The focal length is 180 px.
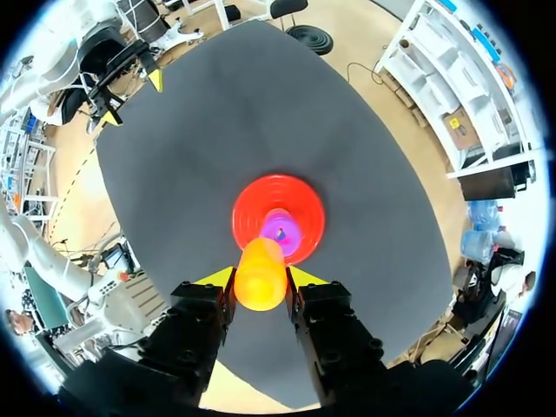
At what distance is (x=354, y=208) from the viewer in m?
0.34

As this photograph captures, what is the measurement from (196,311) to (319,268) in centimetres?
30.2

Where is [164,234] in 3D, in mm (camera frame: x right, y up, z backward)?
(-229, -70, -360)

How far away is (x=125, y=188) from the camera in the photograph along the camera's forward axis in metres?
0.37

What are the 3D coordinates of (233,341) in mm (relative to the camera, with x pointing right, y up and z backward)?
(-81, -330, -339)

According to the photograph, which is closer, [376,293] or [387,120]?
[376,293]

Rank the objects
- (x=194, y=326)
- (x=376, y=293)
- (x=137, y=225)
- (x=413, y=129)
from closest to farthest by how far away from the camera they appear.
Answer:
1. (x=194, y=326)
2. (x=376, y=293)
3. (x=137, y=225)
4. (x=413, y=129)

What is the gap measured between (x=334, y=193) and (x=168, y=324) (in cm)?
33.8

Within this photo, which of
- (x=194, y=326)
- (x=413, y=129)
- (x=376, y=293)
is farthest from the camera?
(x=413, y=129)

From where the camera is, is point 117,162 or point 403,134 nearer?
point 117,162

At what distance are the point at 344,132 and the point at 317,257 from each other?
0.864 feet

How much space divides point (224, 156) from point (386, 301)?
492 millimetres

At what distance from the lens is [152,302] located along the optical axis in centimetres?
49.4

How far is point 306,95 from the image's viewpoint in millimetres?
352

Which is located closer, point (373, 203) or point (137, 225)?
point (373, 203)

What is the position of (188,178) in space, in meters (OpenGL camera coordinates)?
(-0.167, 0.051, -0.361)

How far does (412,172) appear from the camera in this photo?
1.081 ft

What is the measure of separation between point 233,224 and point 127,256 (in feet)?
2.92

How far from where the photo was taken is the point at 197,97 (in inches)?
14.44

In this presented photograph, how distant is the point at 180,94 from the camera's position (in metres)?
0.37

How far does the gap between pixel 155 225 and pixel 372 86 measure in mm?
1637

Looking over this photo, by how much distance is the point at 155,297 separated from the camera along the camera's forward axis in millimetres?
522

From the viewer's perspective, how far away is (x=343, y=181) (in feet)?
1.12
